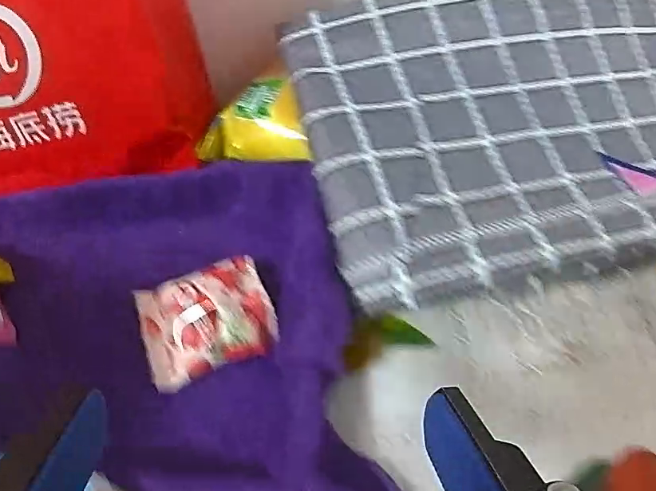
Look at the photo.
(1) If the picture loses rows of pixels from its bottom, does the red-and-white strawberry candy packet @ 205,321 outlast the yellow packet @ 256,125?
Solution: No.
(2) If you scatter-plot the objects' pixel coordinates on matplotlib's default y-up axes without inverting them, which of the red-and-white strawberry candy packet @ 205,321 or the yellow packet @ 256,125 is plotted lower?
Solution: The yellow packet.
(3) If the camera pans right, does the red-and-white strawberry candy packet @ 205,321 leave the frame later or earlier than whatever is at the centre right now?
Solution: Earlier.
